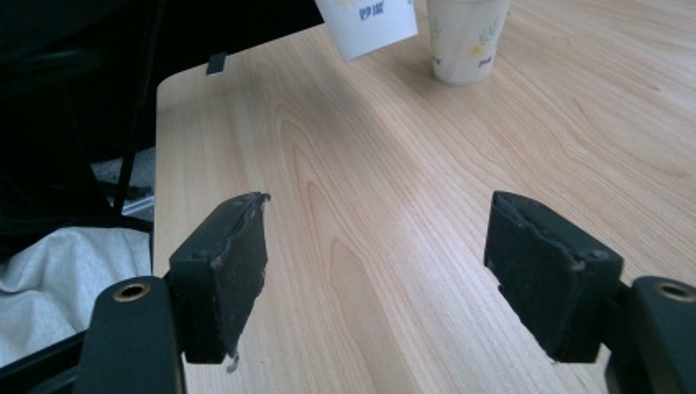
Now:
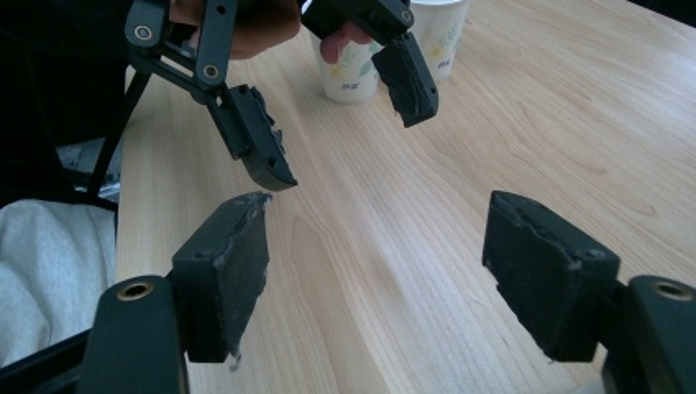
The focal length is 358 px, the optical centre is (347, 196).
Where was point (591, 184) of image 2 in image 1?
[670, 190]
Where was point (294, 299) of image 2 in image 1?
[337, 332]
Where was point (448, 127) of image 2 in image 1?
[494, 131]
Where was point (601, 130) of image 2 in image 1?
[676, 125]
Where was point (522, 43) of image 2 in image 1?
[570, 31]
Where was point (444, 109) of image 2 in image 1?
[487, 111]
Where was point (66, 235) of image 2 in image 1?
[103, 263]
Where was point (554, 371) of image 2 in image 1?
out of view
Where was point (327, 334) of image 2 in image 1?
[375, 372]
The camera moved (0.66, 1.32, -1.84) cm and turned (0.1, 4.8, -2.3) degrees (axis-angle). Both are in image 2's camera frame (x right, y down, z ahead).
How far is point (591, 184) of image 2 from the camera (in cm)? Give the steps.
Match in image 1: (670, 190)
Lens distortion: small
With the camera's turn undone = (670, 190) rotated by (-0.1, -4.8, 2.3) degrees = (619, 203)
Parallax in x = 619 - 591 = 28 px
Pixels from centre = 619 - 347 = 272 px
Depth = (focal length · move right - pixels from centre · move ahead) / parallax = (358 · 0.66 - 272 · (-1.84)) / 28 = (236.28 - (-500.48)) / 28 = 736.76 / 28 = 26.3 cm
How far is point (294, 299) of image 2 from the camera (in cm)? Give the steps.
Match in image 1: (337, 332)
Lens distortion: small
With the camera's turn undone = (337, 332) rotated by (-0.1, -4.8, 2.3) degrees = (301, 332)
Parallax in y = 332 - 299 = 33 px
Pixels from centre = 332 - 196 = 136 px
Depth = (focal length · move down - pixels from centre · move ahead) / parallax = (358 · 1.32 - 136 · (-1.84)) / 33 = (472.56 - (-250.24)) / 33 = 722.8 / 33 = 21.9 cm
